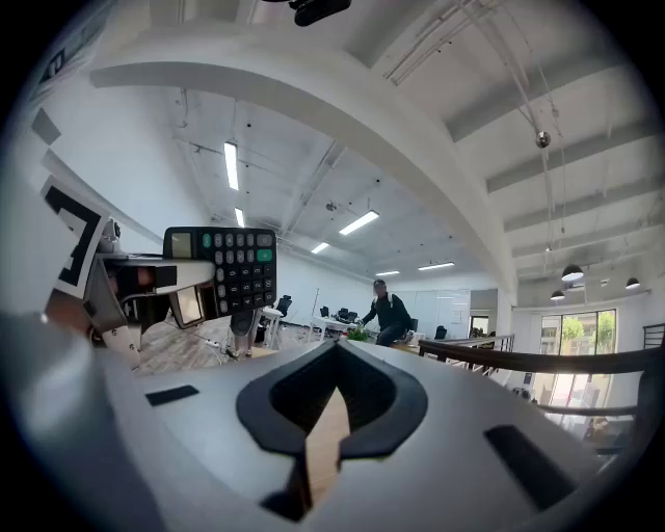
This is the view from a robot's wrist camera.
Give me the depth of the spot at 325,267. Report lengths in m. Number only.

6.939

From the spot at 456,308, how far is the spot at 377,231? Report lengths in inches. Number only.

151.4

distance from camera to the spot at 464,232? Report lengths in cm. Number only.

148.4

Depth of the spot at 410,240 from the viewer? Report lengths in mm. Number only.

4925

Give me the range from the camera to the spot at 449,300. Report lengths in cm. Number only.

483.5

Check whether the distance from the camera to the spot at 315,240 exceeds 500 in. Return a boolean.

False

